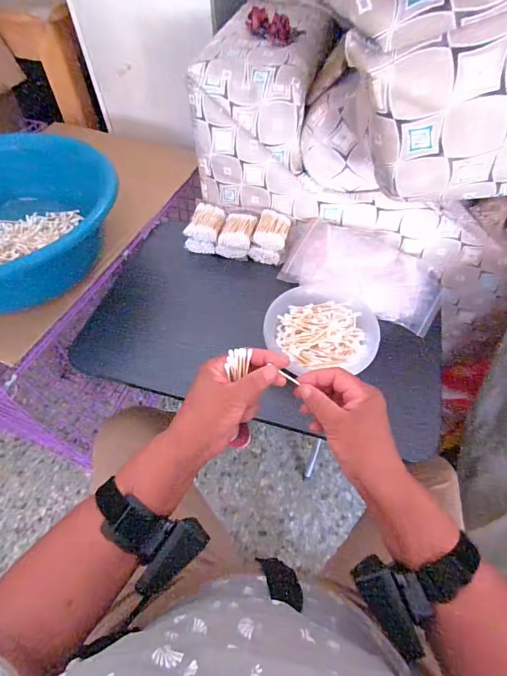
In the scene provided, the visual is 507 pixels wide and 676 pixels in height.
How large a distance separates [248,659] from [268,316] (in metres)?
0.41

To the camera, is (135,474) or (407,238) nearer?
(135,474)

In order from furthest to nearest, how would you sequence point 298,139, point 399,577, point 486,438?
point 486,438
point 298,139
point 399,577

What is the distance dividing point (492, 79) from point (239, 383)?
38.0 cm

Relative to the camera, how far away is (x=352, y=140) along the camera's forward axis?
1.870 feet

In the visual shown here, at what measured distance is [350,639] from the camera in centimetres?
28.7

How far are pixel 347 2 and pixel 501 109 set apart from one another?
7.27 inches

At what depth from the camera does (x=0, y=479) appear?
0.95m

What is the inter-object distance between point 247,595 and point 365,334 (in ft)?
1.23

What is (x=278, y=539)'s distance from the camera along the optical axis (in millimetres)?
887

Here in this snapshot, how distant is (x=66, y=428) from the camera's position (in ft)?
3.37

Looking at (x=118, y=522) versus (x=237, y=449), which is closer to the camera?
(x=118, y=522)

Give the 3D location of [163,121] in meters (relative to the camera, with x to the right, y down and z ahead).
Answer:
(-0.226, -0.542, 0.923)

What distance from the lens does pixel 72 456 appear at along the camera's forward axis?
39.28 inches

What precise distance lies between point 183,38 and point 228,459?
1009 millimetres

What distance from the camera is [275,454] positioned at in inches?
39.11

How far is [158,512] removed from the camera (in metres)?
0.34

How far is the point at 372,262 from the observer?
0.66 metres

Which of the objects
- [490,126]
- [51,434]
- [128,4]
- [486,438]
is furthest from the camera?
[51,434]

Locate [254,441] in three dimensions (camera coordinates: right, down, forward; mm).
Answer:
(3, 282, 1009)

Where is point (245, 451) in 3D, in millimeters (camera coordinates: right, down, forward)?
(-22, 307, 998)

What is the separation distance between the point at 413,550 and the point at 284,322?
33.5cm

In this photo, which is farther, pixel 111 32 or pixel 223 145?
pixel 111 32
